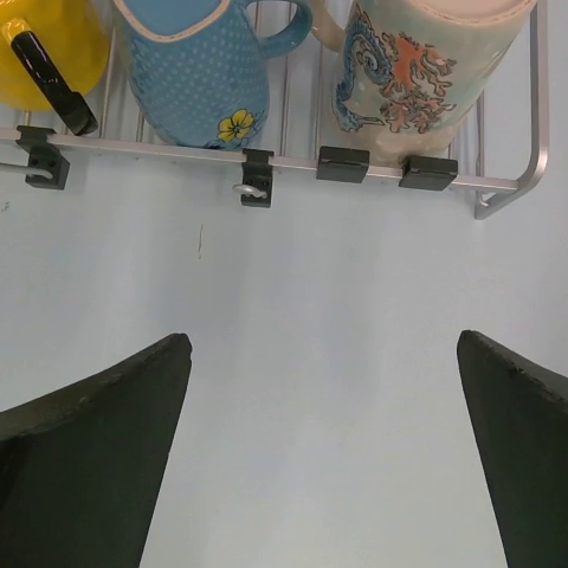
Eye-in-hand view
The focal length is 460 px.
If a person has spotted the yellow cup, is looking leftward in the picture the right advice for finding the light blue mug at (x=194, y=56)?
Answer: No.
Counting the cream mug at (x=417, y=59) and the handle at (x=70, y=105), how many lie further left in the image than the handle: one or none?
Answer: None.
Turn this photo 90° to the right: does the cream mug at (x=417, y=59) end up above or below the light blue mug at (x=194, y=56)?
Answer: Below.
